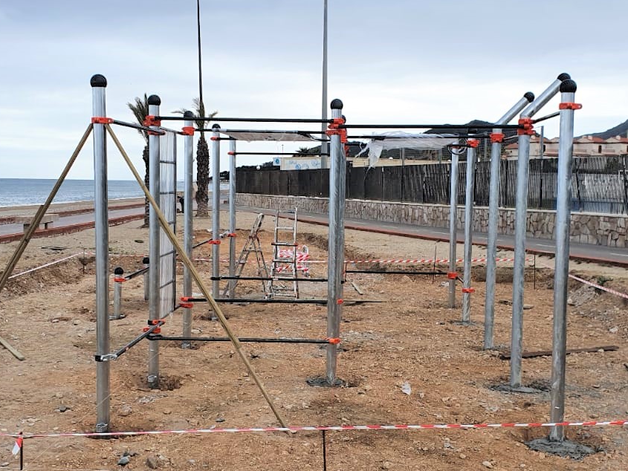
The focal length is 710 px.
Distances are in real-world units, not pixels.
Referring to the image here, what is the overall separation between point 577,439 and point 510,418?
25.3 inches

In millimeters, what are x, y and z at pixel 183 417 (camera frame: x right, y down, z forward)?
(-1130, 1566, 6101)

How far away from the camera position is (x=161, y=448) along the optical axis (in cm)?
526

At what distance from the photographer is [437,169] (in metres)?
27.0

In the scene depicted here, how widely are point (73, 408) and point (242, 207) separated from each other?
41.2 meters

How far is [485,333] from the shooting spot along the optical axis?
8513 mm

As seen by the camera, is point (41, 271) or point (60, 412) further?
point (41, 271)

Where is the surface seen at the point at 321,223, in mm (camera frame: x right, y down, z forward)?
(270, -451, 27760)

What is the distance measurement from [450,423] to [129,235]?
18546 millimetres

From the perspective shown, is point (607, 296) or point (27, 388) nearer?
point (27, 388)

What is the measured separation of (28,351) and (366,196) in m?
26.2

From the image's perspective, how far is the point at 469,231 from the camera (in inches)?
382

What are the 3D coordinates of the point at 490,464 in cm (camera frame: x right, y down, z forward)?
(125, 163, 515)

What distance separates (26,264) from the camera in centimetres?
1453

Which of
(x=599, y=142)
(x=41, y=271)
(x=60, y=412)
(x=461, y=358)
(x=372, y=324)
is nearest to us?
(x=60, y=412)

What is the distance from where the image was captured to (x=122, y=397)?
21.7 ft

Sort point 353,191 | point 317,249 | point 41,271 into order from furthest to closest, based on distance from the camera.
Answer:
point 353,191 > point 317,249 > point 41,271

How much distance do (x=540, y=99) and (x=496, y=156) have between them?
1.74 meters

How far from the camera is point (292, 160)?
209ft

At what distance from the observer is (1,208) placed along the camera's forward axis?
54134 millimetres

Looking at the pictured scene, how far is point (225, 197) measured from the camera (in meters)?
55.5

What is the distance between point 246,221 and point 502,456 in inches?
1057

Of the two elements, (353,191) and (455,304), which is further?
(353,191)
